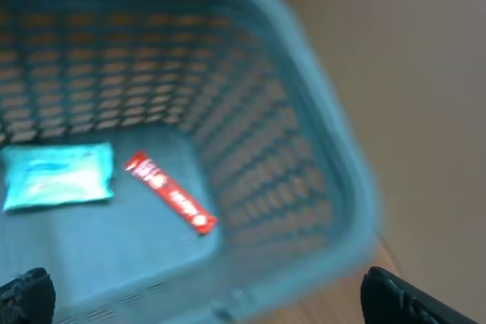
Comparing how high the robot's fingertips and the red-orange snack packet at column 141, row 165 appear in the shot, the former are lower.
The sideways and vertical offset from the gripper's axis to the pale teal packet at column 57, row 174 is 19.8 centimeters to the left and 11.4 centimeters down.
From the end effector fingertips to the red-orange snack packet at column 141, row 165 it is 40.2 centimeters.
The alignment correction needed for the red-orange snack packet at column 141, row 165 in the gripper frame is 10.4 centimeters to the left and 13.3 centimeters down.
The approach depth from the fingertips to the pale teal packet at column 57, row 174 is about 29.8 centimeters.
